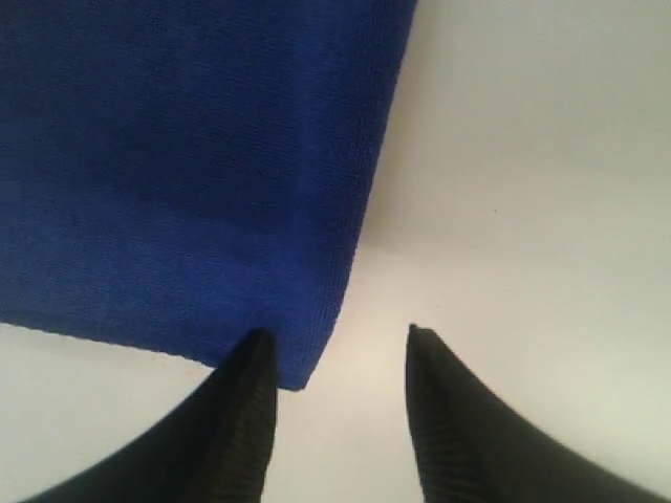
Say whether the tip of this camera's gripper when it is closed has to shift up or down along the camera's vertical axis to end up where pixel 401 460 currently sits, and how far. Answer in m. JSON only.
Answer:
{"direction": "down", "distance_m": 0.052}

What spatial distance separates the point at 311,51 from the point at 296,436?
0.428 feet

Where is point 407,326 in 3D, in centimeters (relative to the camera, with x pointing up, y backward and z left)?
(-3.4, -17.7, -2.5)

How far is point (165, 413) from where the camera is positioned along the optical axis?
7.21 inches

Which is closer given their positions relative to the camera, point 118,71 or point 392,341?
point 118,71

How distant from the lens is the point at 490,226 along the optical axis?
0.17 metres

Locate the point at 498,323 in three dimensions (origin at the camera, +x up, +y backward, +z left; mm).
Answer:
(-32, -176, -56)

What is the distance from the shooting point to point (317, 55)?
0.15 metres

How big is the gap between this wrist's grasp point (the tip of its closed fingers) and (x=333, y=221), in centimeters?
5.0

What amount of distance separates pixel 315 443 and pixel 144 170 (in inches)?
4.39

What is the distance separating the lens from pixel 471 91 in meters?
0.16

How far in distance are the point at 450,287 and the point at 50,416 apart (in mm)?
146

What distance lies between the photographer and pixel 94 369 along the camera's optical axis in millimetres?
180

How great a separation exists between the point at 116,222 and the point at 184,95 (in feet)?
0.14

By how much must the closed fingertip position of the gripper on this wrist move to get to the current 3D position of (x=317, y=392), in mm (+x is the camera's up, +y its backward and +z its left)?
(-26, -63, 7)

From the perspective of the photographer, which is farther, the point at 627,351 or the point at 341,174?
the point at 627,351

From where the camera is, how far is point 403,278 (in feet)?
0.57

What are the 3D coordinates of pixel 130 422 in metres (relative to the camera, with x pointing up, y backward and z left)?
(-0.069, -0.184, 0.072)

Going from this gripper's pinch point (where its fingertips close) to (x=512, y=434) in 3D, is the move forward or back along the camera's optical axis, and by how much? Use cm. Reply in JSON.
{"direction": "back", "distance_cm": 4.5}

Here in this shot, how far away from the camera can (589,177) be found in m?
0.17

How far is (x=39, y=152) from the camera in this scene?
0.509 feet

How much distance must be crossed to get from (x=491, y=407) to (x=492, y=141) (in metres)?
0.10

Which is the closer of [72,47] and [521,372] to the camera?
[72,47]

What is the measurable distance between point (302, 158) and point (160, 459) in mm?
99

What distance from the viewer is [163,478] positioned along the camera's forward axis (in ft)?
0.21
